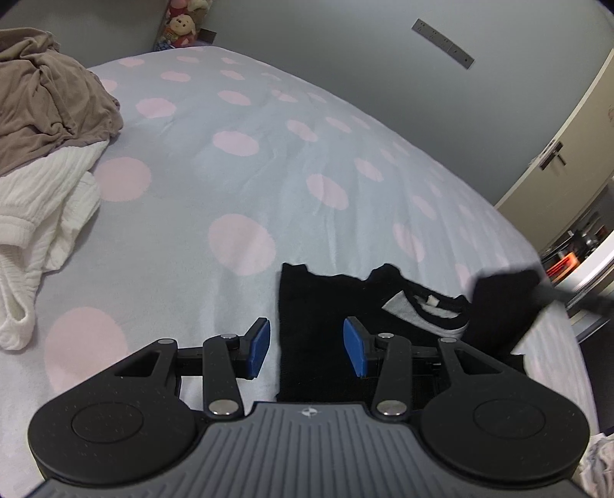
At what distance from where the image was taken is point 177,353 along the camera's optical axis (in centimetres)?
9.0

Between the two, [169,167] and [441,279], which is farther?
[441,279]

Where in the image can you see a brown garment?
[50, 103]

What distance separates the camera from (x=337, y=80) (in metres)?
1.505

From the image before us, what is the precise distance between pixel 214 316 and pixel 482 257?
1.993ft

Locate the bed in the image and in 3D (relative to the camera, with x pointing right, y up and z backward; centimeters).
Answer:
(268, 161), at (-5.9, 13.6, -39.2)

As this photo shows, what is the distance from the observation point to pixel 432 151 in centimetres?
166.2

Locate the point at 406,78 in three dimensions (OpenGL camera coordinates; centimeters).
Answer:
(59.1, 107.9, -141.8)

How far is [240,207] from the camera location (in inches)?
11.99

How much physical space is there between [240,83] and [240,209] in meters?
0.465

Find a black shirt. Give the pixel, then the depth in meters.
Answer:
(318, 329), 0.243 meters

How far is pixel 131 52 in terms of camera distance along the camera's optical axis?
1121 millimetres

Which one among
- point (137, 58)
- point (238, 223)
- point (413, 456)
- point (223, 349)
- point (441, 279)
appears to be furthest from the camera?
point (137, 58)

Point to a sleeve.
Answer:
[503,306]

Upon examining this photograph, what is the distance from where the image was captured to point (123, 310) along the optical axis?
17.8 centimetres

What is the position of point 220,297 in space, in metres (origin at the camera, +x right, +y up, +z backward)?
(-0.075, -0.035, -0.228)

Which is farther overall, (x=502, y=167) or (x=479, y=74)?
(x=502, y=167)

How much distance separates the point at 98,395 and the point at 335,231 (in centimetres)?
32.6

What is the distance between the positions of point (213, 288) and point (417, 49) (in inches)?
70.79

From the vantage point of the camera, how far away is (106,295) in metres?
0.177

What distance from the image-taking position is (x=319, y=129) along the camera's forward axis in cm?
56.9
